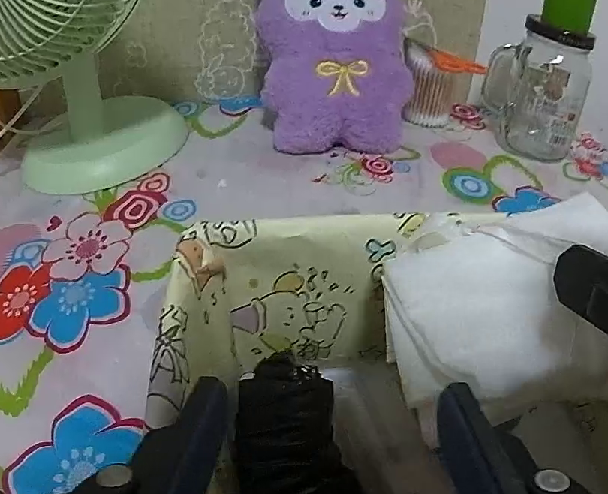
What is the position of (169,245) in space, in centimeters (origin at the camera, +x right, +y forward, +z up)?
(-9.5, 31.6, 0.1)

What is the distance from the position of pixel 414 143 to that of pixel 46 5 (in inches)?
13.75

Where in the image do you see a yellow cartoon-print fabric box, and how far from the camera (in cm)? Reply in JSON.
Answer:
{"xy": [205, 300], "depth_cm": 16.9}

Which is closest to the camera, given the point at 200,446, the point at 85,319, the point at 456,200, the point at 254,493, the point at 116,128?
the point at 200,446

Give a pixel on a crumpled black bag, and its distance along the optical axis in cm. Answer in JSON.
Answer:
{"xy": [302, 480], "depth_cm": 15.9}

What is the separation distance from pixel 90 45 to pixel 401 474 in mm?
335

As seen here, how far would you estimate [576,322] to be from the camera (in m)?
0.133

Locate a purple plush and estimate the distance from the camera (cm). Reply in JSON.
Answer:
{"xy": [332, 45], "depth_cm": 37.6}

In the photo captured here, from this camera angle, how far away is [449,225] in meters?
0.174

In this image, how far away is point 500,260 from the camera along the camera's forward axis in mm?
147

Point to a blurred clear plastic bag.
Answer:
(400, 443)

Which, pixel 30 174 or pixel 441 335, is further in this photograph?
pixel 30 174

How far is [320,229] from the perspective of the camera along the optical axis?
175mm

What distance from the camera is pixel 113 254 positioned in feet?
1.014

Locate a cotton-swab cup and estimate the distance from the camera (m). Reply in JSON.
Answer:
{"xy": [430, 90], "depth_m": 0.446}

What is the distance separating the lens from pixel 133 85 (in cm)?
50.2

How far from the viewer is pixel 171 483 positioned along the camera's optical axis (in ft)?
0.241

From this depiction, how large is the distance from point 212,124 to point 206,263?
1.088 feet

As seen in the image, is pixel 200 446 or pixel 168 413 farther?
pixel 168 413

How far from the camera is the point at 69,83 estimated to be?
365 millimetres

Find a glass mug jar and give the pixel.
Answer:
(546, 97)

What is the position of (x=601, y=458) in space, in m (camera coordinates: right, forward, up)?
(0.146, 0.176, -0.103)
